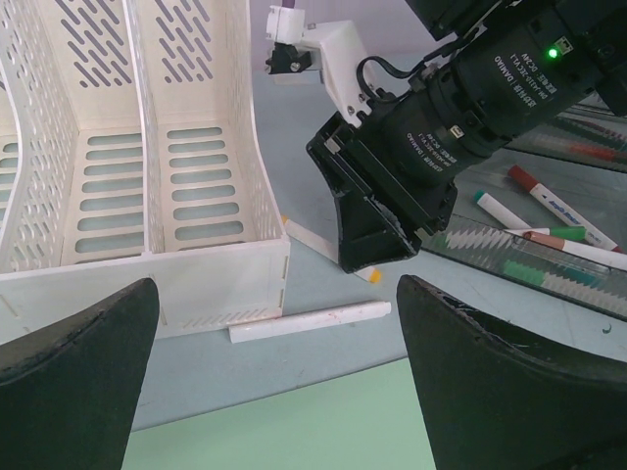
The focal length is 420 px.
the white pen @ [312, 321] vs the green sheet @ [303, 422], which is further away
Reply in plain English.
I think the white pen.

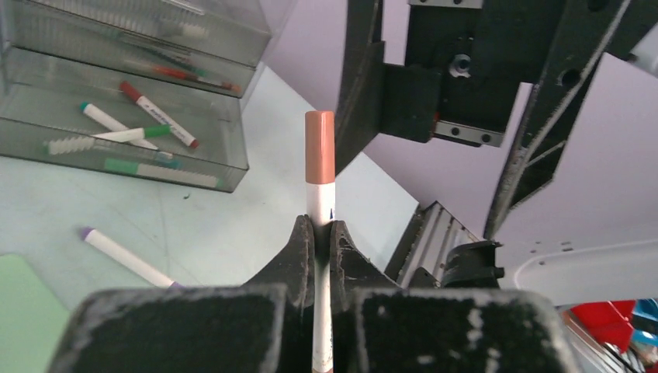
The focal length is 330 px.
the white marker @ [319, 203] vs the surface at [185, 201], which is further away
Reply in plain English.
I think the surface at [185, 201].

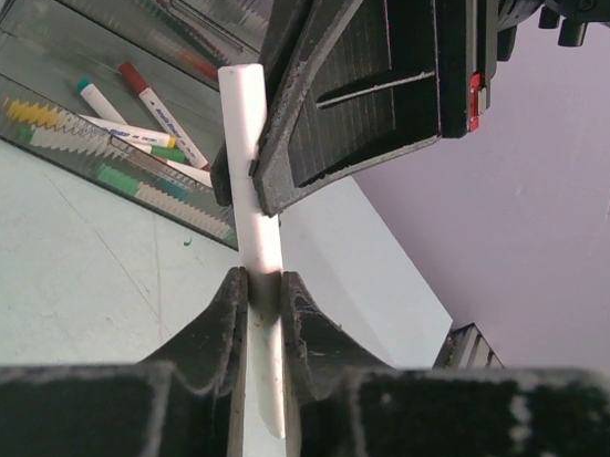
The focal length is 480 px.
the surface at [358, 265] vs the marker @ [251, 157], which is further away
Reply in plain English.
I think the surface at [358, 265].

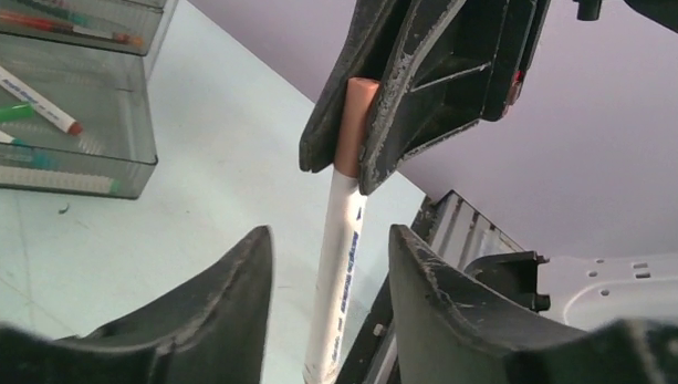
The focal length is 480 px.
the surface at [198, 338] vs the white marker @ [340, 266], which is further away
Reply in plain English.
I think the white marker @ [340, 266].

